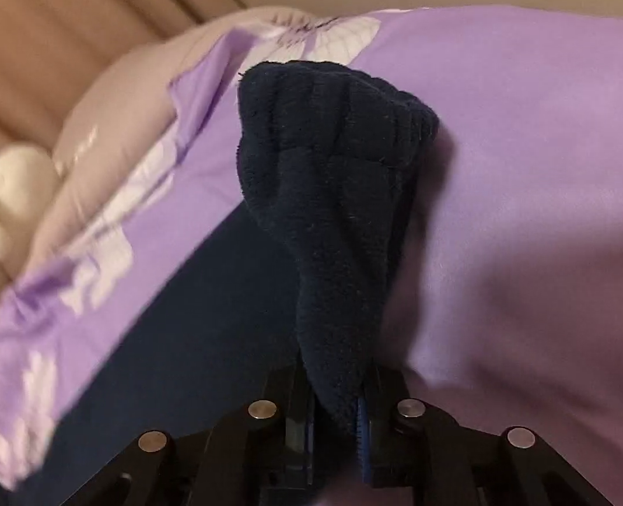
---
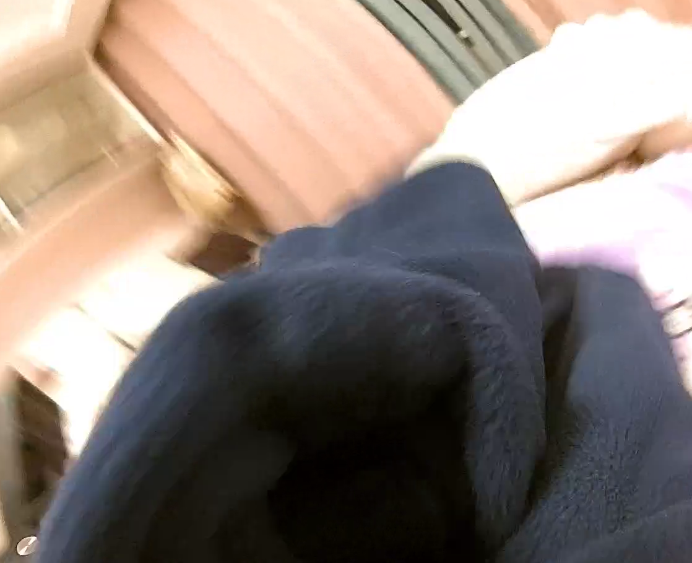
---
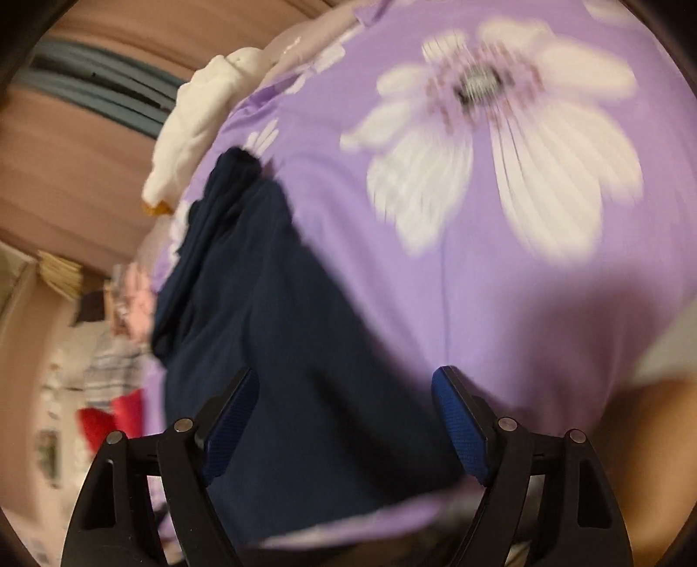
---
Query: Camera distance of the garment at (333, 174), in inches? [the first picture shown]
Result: 3.8 inches.
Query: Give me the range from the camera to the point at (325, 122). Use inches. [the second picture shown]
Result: 48.6 inches.
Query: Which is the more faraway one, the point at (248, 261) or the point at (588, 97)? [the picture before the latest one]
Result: The point at (248, 261).
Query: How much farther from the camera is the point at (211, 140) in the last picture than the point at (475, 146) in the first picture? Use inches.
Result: 16.6 inches.
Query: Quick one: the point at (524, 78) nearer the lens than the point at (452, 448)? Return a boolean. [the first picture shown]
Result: False
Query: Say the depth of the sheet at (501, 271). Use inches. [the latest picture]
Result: 3.8 inches.
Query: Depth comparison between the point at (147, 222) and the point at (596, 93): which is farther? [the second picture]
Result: The point at (147, 222).
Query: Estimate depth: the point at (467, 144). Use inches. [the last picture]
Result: 4.8 inches.
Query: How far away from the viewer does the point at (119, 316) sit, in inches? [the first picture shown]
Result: 10.1 inches.
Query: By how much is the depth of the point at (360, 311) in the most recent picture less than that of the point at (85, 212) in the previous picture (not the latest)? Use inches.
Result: 44.2 inches.
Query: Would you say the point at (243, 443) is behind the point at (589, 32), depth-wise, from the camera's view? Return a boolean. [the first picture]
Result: False
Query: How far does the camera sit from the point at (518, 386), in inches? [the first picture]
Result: 3.2 inches.
